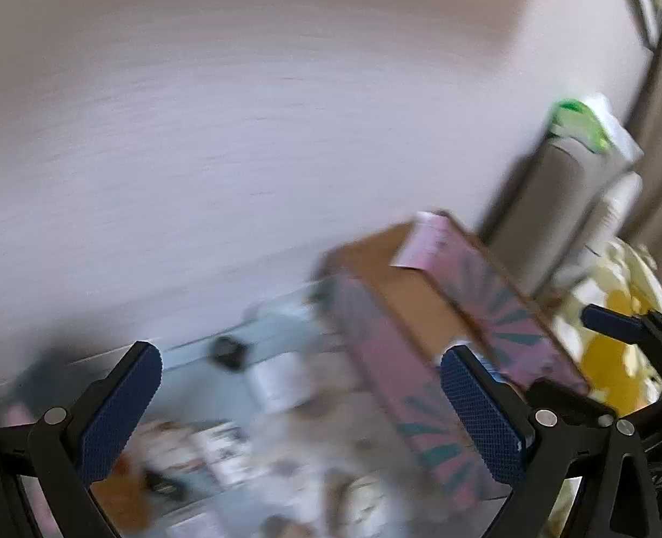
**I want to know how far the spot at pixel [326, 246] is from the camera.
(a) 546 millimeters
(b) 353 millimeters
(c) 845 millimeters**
b

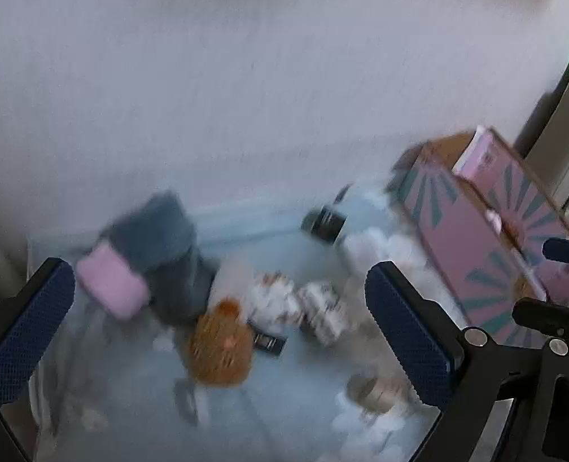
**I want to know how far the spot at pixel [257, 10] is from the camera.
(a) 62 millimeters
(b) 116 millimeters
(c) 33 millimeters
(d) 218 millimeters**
d

